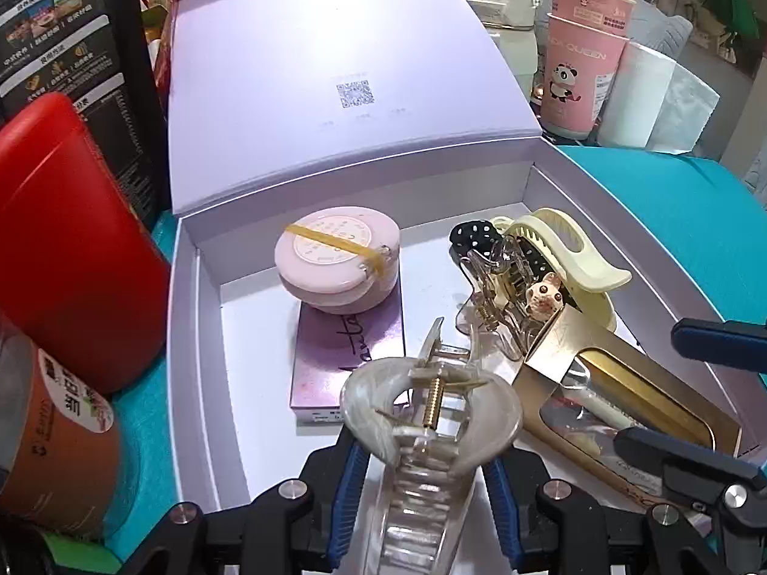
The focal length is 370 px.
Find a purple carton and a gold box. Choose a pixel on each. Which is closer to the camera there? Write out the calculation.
Purple carton: pixel (332, 346), depth ≈ 16.0 cm
Gold box: pixel (635, 384), depth ≈ 12.1 cm
Compare the depths: 12.1 < 16.0
Answer: gold box
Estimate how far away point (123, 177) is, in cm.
17.8
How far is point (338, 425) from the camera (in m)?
0.156
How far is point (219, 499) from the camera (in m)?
0.107
